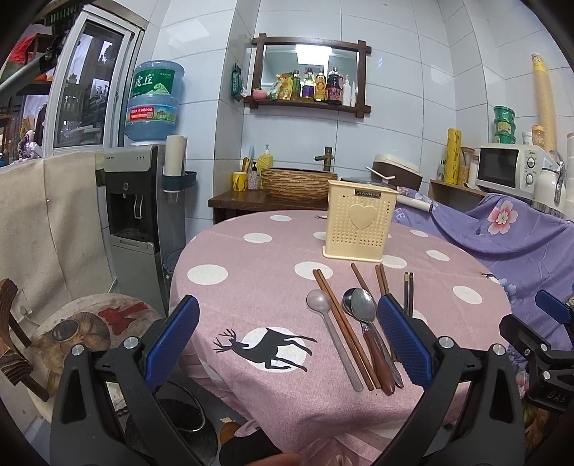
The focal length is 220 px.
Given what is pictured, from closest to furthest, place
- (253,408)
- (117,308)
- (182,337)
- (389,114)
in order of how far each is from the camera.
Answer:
(182,337), (253,408), (117,308), (389,114)

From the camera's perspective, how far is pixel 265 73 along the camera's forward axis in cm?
117.0

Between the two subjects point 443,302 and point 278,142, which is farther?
point 278,142

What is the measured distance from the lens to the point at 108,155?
69.4cm

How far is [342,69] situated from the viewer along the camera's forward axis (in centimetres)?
110.7

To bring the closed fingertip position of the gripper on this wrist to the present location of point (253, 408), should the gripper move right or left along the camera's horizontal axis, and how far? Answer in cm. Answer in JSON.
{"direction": "left", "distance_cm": 3.6}

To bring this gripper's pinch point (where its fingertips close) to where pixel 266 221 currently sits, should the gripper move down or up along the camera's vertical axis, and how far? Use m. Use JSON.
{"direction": "up", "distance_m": 0.066}

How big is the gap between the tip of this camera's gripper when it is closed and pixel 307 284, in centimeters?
22.9

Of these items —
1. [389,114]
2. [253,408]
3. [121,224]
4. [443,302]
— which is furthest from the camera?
[389,114]

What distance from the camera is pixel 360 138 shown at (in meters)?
1.236

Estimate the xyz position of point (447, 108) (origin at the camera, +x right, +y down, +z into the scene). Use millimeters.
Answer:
(1139, -877, 1072)

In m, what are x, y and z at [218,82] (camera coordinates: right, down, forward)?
(-0.326, -0.713, 0.843)

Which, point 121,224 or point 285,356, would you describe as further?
point 121,224

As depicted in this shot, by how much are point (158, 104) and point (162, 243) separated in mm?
617

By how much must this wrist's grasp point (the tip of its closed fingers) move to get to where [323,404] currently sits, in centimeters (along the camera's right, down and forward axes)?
(3.3, 11.9, 2.0)

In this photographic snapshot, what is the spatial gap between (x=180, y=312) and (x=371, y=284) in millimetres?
338

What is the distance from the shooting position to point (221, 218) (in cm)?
107.3

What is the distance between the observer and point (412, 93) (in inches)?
42.84

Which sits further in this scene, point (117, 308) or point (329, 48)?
point (329, 48)

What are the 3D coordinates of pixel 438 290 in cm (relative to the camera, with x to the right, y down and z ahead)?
(28.3, 11.1, 33.0)

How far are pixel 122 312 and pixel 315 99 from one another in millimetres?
1324

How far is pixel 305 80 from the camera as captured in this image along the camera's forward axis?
3.581 feet

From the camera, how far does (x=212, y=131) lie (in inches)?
36.32

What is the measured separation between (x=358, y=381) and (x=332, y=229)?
0.305 meters

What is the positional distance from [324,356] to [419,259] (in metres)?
0.386

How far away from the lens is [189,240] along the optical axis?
1103 mm

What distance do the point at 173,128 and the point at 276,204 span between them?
0.617 meters
